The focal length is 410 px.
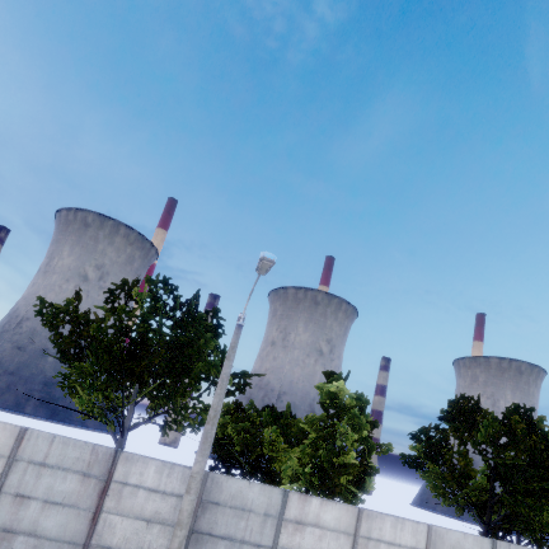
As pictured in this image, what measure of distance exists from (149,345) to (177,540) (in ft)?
20.4

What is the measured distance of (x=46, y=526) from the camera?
1127 centimetres

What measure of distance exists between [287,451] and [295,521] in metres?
3.59

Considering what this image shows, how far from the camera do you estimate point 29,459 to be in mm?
11787

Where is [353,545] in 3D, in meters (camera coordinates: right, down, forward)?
(2.80, 9.63, 13.23)

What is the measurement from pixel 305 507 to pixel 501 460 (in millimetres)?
10447

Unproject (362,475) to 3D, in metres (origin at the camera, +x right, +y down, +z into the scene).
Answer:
(3.50, 8.09, 15.22)

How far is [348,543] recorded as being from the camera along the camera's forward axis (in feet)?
43.5

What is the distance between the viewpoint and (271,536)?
41.7ft

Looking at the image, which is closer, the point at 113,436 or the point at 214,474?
the point at 214,474

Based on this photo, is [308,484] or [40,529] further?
[308,484]

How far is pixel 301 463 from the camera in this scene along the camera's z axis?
17.9 meters

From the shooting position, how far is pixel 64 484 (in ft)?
38.6

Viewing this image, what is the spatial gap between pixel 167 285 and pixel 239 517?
9.47 metres

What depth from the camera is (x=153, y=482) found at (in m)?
12.4

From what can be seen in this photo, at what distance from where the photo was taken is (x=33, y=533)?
11.1m

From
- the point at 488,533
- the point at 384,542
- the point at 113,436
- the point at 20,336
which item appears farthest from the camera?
the point at 20,336

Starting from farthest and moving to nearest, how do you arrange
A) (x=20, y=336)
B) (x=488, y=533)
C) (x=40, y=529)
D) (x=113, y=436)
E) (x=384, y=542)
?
(x=20, y=336)
(x=488, y=533)
(x=113, y=436)
(x=384, y=542)
(x=40, y=529)

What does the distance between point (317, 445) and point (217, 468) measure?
517 centimetres

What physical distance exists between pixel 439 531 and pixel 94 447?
503 inches

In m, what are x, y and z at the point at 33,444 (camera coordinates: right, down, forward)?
(-7.40, 5.30, 11.96)

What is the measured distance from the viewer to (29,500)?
11.4m

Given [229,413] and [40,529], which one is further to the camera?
[229,413]
